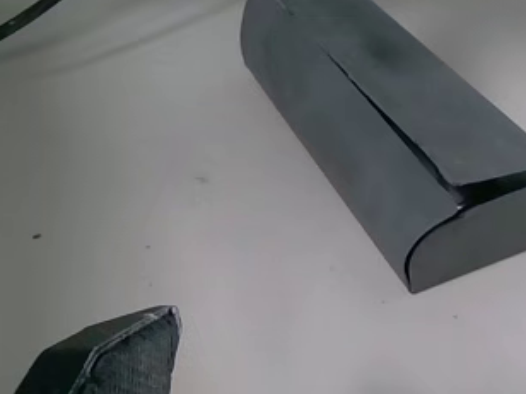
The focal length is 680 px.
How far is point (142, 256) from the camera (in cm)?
22.3
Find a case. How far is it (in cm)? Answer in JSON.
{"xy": [391, 161], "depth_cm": 21.2}
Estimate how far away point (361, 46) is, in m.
0.251
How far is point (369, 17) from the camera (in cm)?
26.6
